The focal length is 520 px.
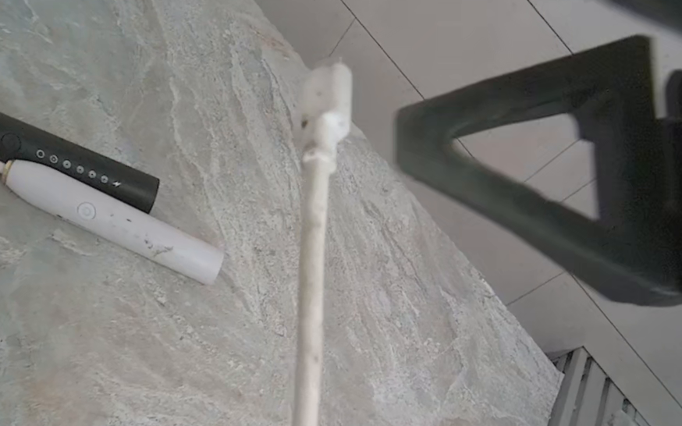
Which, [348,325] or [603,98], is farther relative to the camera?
[348,325]

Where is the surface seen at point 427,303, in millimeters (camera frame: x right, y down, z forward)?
(75, 78, 469)

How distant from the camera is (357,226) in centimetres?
46.5

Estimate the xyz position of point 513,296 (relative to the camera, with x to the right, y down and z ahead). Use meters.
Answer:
(0.186, 0.090, 0.587)

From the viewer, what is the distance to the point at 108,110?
0.369 meters

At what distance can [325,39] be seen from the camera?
588 millimetres

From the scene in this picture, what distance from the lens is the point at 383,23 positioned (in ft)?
1.825

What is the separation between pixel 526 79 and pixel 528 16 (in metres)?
0.379

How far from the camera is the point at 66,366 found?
25.8 centimetres

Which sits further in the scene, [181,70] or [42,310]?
[181,70]

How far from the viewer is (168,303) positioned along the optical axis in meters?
0.314

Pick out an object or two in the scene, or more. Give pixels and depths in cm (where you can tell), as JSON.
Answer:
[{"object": "white charging cable", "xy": [312, 288]}, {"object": "black electric toothbrush", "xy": [40, 152], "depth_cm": 29.7}]

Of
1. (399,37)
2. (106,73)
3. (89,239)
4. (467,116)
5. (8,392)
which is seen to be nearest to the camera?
(467,116)

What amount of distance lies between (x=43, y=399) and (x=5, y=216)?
4.08 inches

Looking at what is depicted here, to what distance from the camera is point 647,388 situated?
55.6 cm

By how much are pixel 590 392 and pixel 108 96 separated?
513 mm

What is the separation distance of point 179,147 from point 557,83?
0.966 ft

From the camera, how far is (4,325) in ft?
0.822
